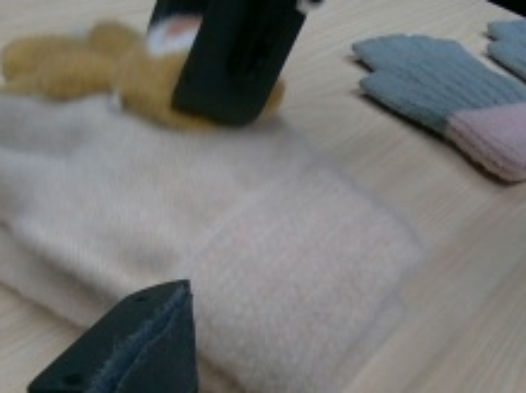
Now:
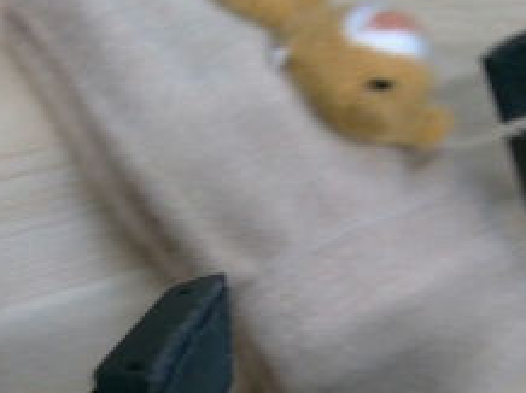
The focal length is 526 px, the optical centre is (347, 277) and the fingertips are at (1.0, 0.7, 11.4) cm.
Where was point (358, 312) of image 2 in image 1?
[249, 284]
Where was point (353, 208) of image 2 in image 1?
[220, 207]
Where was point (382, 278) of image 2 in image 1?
[262, 252]
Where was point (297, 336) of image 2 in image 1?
[207, 319]
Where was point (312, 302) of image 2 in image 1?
[209, 290]
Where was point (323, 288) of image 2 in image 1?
[215, 276]
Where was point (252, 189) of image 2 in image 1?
[135, 223]
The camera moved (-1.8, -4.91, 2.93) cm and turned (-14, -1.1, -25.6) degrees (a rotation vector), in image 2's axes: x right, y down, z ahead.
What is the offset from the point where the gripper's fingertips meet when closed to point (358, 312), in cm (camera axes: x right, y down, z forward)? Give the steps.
In image 1: (249, 284)
Lens distortion: small
Without the rotation = (249, 284) rotated by (14, 1.1, 25.6) degrees = (292, 115)
Parallax in y = 115 - 312 = -197 px
Pixels from centre = 115 - 277 = -162 px
Depth = (focal length * move down - pixels from centre * move ahead) / parallax = (526 * (-4.91) - (-162) * 2.93) / (-197) = (-2582.66 - (-474.66)) / (-197) = -2108 / (-197) = 10.7 cm
Right of the camera = (x - centre x) * depth / focal length = (358 - 347) * 10.7 / 526 = 0.2 cm
Down from the camera = (y - centre y) * depth / focal length = (312 - 277) * 10.7 / 526 = 0.7 cm
From the fingertips = (right, down, depth) - fingertips = (0.2, 0.7, 10.7) - (1.0, 0.7, 11.4) = (-0.8, 0.0, -0.7) cm
Is that point where the fingertips would close? yes
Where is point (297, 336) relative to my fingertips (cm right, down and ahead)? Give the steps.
In image 1: (207, 319)
Lens distortion: small
Without the rotation = (207, 319) rotated by (14, 1.1, 25.6) degrees = (238, 130)
Parallax in y = 130 - 336 = -206 px
Pixels from centre = 130 - 277 = -147 px
Depth = (focal length * move down - pixels from centre * move ahead) / parallax = (526 * (-4.91) - (-147) * 2.93) / (-206) = (-2582.66 - (-430.71)) / (-206) = -2151.95 / (-206) = 10.4 cm
Right of the camera = (x - centre x) * depth / focal length = (297 - 347) * 10.4 / 526 = -1.0 cm
Down from the camera = (y - centre y) * depth / focal length = (336 - 277) * 10.4 / 526 = 1.2 cm
From the fingertips = (right, down, depth) - fingertips = (-1.0, 1.2, 10.4) - (1.0, 0.7, 11.4) = (-2.0, 0.5, -1.0) cm
Is that point where the fingertips would close? yes
